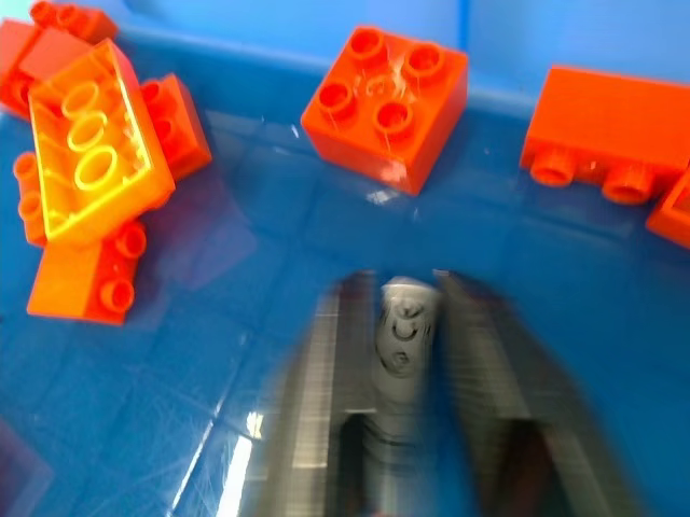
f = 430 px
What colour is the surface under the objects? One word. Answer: Blue
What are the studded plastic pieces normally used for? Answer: They are toy pieces that children snap together to build things.
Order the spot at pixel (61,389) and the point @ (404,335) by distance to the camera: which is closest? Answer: point @ (404,335)
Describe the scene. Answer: Several red-orange toy building bricks and a yellow-orange one lie on a shiny blue plastic surface. Blurry gripper fingers reach in from the bottom, with a pale grey, rounded object with dark markings between them.
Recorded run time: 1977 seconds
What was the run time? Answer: 1977 seconds
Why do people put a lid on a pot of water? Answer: A lid traps heat so the water boils faster.
